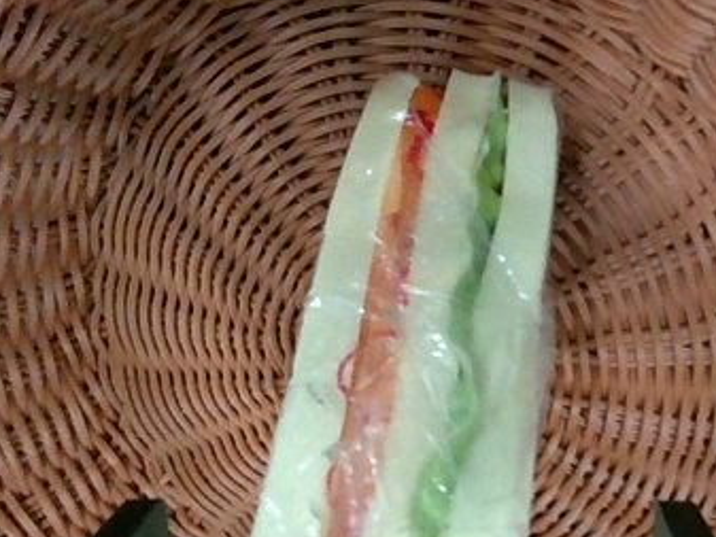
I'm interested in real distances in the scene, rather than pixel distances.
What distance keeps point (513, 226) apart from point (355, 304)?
0.129 feet

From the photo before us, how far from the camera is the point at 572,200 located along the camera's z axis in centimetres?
21.3

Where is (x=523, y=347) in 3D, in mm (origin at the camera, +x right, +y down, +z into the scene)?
(35, 17, 171)

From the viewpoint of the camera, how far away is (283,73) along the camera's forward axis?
238 mm

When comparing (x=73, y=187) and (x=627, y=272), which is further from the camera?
(x=73, y=187)

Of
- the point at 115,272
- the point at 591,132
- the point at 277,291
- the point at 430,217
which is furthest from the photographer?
the point at 115,272

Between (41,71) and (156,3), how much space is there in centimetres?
3.7

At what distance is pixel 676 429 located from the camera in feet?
0.724

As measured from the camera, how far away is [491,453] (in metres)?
0.161

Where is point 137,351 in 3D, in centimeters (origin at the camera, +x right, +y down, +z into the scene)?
(-7.1, 2.7, 28.3)

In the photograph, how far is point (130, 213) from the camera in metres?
0.269

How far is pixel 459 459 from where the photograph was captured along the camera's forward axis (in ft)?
0.520

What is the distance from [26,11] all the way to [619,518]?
0.703 feet

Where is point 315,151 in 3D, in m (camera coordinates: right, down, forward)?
(-0.011, -0.033, 0.236)

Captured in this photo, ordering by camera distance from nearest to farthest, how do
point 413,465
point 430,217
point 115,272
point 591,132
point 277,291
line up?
point 413,465
point 430,217
point 591,132
point 277,291
point 115,272

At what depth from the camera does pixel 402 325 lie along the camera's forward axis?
0.548 feet

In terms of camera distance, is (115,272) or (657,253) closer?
(657,253)

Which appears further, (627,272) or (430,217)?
(627,272)

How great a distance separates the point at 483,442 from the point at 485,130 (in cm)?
7.2

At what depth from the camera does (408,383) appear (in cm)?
16.2

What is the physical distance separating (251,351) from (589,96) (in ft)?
0.427

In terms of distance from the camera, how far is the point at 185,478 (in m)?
0.291

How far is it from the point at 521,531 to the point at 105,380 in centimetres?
17.7
